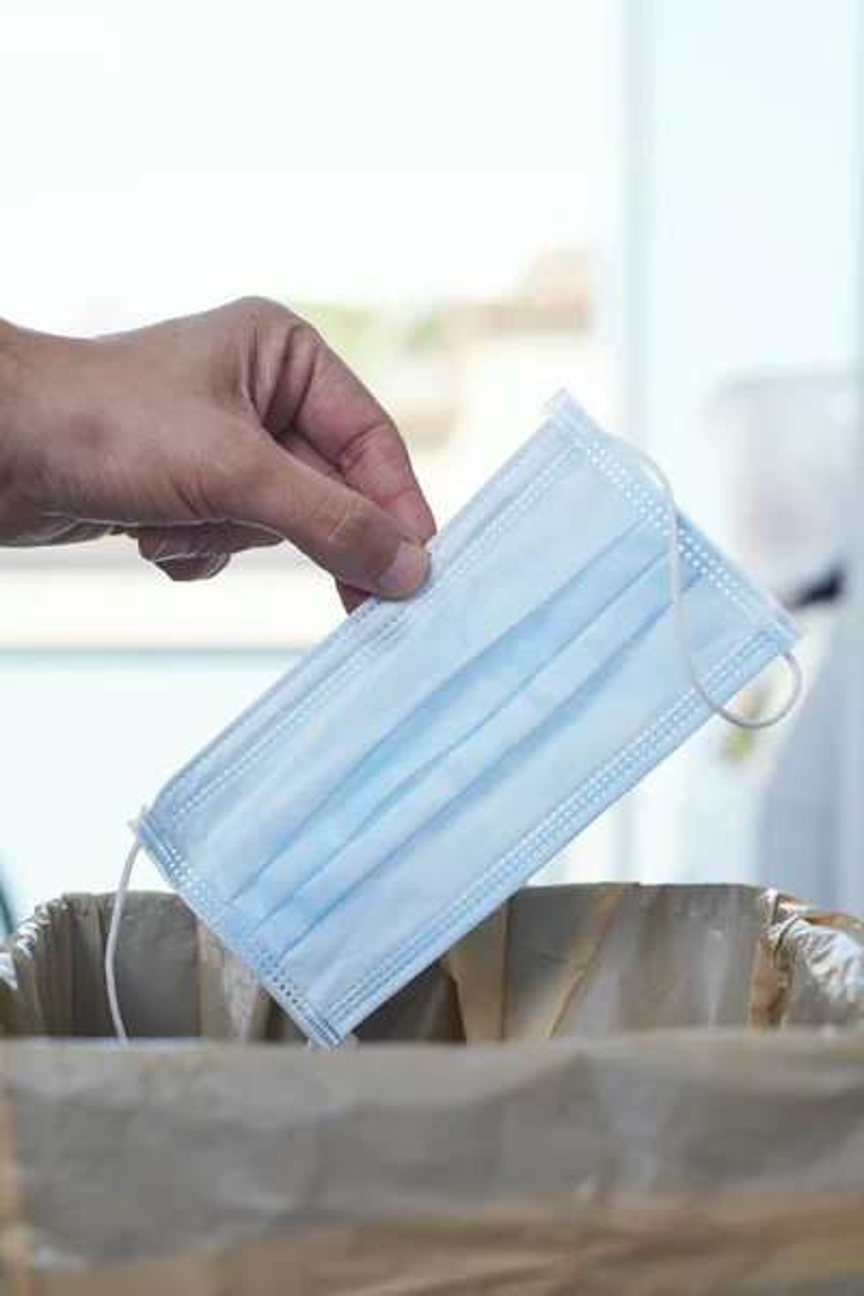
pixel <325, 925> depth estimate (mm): 674
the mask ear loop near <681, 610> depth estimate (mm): 660
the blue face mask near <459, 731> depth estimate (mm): 675
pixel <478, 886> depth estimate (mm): 665
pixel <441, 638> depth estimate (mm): 672
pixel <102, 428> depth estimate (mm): 673
